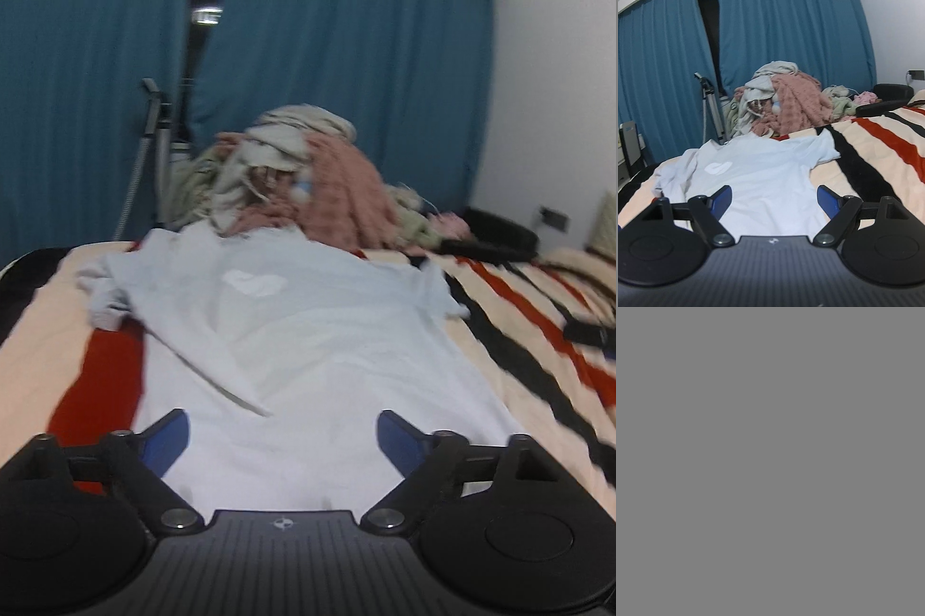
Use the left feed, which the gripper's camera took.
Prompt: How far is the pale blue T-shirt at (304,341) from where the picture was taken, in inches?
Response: 16.1 inches

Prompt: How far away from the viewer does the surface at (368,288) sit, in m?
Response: 0.613 metres

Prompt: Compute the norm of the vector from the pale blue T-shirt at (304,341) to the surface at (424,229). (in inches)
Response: 49.0 inches

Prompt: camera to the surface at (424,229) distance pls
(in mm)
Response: 1473 millimetres

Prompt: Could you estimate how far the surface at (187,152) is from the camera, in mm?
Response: 1483 millimetres

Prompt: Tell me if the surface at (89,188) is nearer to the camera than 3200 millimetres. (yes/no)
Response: Yes

